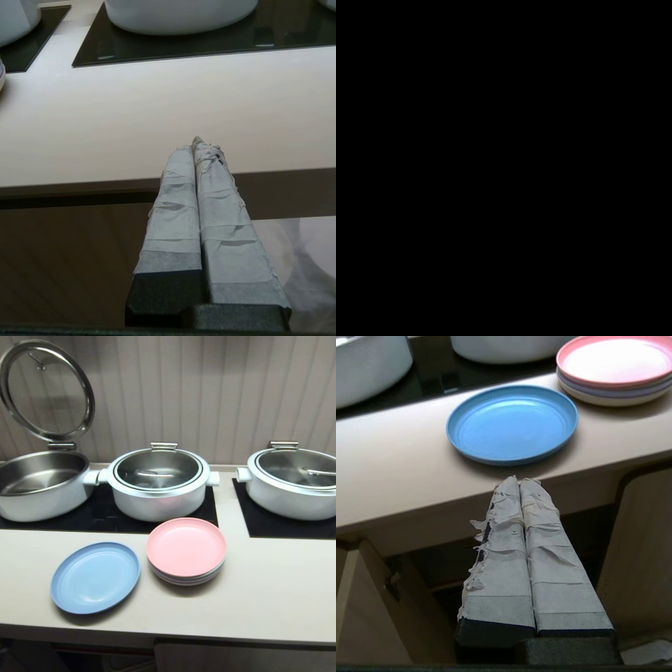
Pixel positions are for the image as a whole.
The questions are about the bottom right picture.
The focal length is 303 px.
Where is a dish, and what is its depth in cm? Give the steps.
Location: (512, 423)
Edge pixels: (447, 435), (577, 416)
Size in pixels = sqrt((577 - 447)**2 + (435 - 416)**2) = 131 px
True size ~ 19.5 cm
Distance = focal length * true size / size in pixels = 303 * 19.5 / 131 = 45.1 cm
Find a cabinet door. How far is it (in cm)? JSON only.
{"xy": [353, 611], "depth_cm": 37.2}
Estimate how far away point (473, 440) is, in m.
0.466
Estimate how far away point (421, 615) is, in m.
0.626
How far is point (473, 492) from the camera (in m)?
0.396
